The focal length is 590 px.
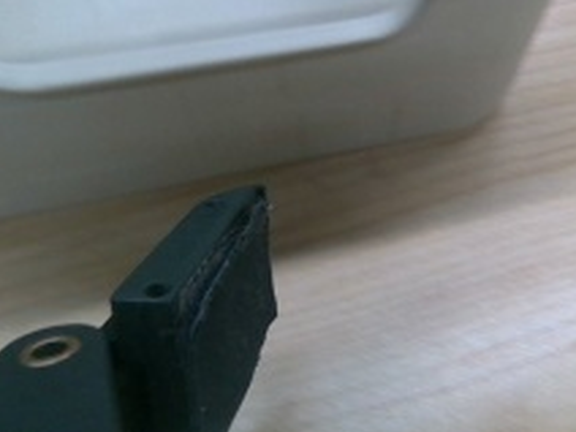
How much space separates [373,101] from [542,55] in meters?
0.078

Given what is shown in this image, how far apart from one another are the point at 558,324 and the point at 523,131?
0.061 m

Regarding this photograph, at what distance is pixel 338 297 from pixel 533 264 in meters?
0.052

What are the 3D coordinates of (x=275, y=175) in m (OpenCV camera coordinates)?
(-0.003, -0.011, 0.166)

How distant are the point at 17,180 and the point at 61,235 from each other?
0.059 ft

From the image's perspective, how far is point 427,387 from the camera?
0.134 meters

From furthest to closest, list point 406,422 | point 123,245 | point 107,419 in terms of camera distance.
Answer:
point 123,245, point 406,422, point 107,419

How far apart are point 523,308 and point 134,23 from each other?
0.152 meters

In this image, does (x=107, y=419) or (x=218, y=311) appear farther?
(x=218, y=311)

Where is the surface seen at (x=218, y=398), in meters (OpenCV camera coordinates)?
(-0.008, 0.023, 0.080)

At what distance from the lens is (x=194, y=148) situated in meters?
0.151

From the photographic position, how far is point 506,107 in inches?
6.87

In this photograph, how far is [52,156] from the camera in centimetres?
14.4

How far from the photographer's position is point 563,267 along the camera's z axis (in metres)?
0.146

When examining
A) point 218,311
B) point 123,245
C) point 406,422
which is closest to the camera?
point 218,311

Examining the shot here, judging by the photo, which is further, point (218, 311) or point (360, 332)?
point (360, 332)

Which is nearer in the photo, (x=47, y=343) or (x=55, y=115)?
(x=47, y=343)

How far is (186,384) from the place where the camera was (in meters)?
0.073

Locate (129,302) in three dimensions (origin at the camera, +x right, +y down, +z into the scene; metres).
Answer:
(-0.017, 0.010, 0.071)

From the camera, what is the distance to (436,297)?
0.475 feet

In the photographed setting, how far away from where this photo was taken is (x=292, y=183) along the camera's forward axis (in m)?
0.164

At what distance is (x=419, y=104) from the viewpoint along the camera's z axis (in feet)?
0.496
